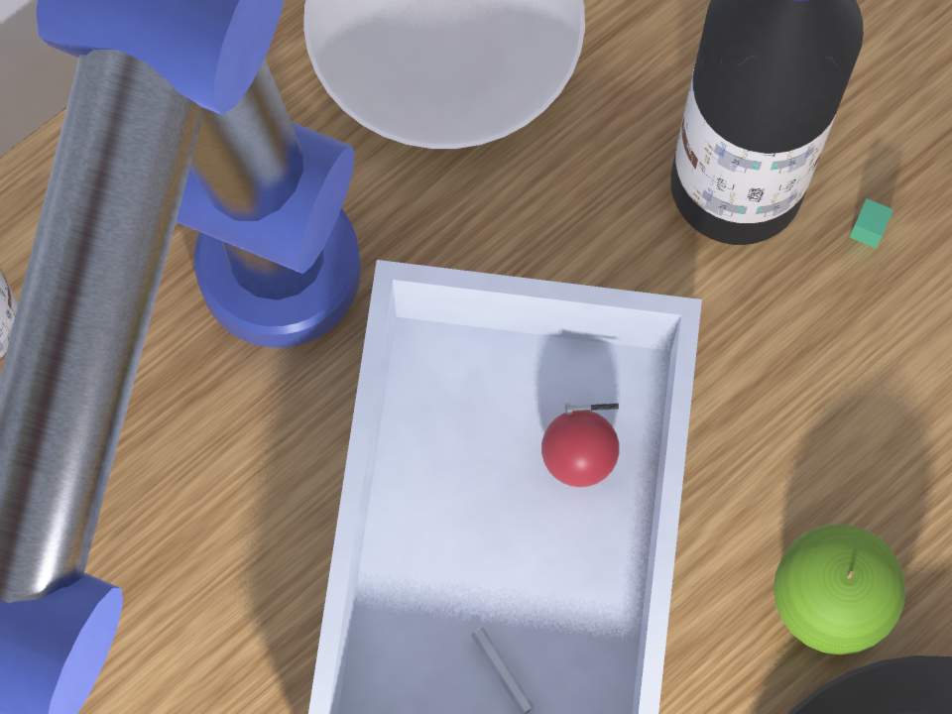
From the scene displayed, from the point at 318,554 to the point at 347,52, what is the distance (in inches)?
13.18

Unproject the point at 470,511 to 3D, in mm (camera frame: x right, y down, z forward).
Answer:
(-3, 96, 1426)

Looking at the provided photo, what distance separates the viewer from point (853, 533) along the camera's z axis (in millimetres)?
1364

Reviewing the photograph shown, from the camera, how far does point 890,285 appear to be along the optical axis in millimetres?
1475

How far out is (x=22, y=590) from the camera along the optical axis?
3.479 feet

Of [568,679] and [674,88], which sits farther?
[674,88]

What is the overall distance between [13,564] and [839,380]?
0.604m

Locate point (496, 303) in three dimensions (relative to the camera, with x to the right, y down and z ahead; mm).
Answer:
(13, -33, 1414)

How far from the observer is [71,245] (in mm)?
1021

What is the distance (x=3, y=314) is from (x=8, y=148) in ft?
1.127

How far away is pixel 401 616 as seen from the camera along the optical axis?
4.615 feet

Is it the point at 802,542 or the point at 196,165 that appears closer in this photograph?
the point at 196,165

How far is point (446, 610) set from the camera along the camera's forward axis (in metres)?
1.408

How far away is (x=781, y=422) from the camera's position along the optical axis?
1447 mm

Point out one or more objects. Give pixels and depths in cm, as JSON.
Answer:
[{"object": "bolt", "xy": [589, 408], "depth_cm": 140.3}]

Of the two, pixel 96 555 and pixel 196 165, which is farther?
pixel 96 555

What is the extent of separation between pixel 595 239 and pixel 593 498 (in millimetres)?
173

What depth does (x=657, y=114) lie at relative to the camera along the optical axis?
151.0 centimetres
